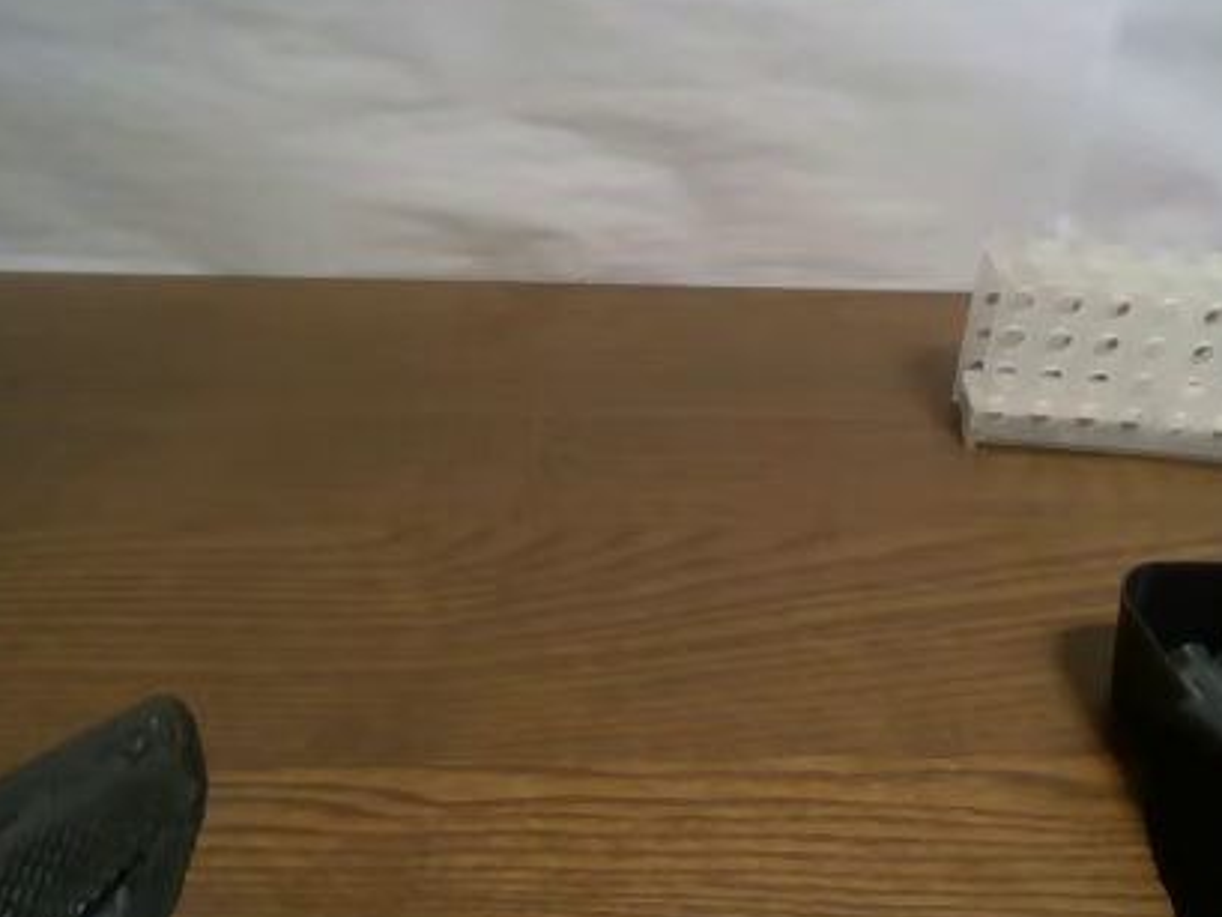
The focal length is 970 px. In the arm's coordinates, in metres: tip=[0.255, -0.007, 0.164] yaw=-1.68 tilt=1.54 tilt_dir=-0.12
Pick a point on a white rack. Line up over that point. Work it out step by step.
White rack: pixel (1196, 356)
Where the gripper would land: below the picture
Error right in the picture ≈ 0.238 m
Error up in the picture ≈ 0.363 m
Picture right, in the arm's axes = (cos(yaw), sin(yaw)) = (cos(-1.68), sin(-1.68)) = (-0.109, -0.994)
Picture up, in the arm's axes = (-sin(yaw), cos(yaw)) = (0.994, -0.109)
Move = error right · picture right + error up · picture up = 0.238 · (-0.109, -0.994) + 0.363 · (0.994, -0.109) = (0.335, -0.276) m
New position = tip + move = (0.255, -0.007) + (0.335, -0.276) = (0.590, -0.283) m
Length of the move = √(0.335² + (-0.276)²) = 0.434 m
Lined up before moving (within 0.02 m)? 0.434 ≥ 0.02, so no
